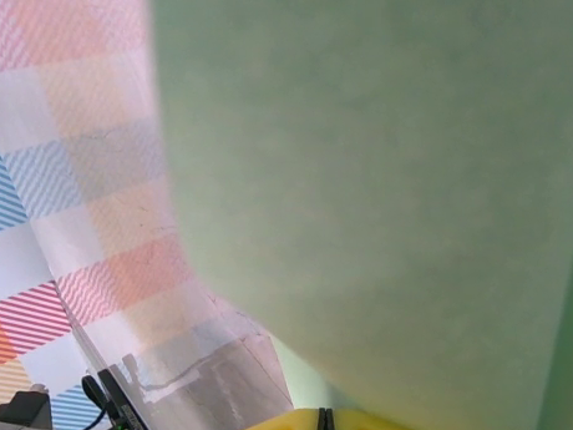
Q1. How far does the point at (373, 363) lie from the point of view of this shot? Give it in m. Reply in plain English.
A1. The point at (373, 363) has a depth from the camera of 0.08 m.

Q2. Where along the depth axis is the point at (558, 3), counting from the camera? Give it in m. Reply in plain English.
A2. From the lens, the point at (558, 3) is about 0.04 m away.

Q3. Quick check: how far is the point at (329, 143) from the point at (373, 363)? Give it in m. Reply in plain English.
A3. As the crow flies, the point at (329, 143) to the point at (373, 363) is 0.04 m.

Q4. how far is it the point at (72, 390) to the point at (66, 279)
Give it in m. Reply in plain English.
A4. Straight-line distance, the point at (72, 390) to the point at (66, 279): 0.31 m.

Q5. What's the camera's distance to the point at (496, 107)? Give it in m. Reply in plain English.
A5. The depth of the point at (496, 107) is 0.05 m.

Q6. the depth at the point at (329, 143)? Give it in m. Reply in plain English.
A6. In camera coordinates, the point at (329, 143) has a depth of 0.07 m.

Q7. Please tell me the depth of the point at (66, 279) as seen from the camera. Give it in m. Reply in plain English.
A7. The camera depth at the point at (66, 279) is 0.48 m.

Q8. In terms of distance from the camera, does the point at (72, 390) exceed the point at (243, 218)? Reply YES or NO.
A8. YES.

